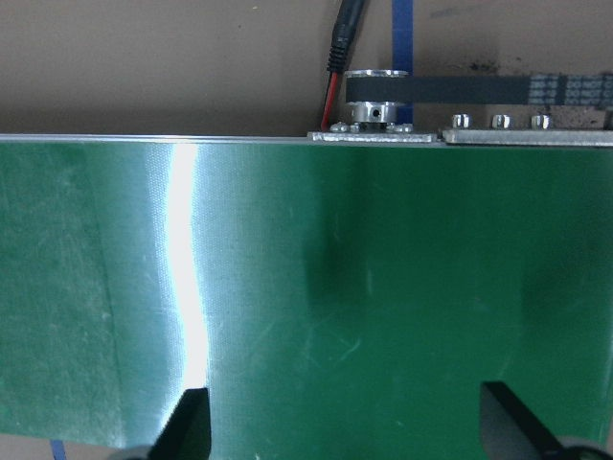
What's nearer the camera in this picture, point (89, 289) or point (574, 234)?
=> Point (574, 234)
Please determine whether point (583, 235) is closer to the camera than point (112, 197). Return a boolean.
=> True
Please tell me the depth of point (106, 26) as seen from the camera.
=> 235 millimeters
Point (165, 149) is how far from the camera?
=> 181 millimeters
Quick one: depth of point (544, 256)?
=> 168 millimeters
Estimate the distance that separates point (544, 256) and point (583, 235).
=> 16 millimeters
